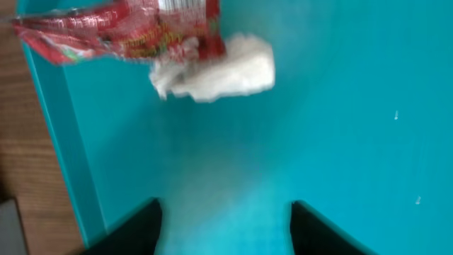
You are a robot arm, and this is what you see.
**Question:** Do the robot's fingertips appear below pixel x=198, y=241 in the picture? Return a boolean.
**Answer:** False.

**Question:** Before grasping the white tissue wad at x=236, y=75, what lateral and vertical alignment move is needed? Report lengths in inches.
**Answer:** Just 0.3 inches to the right and 1.5 inches up.

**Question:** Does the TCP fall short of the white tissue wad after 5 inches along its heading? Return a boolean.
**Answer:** false

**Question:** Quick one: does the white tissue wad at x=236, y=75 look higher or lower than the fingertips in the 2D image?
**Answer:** The white tissue wad at x=236, y=75 is higher in the 2D image.

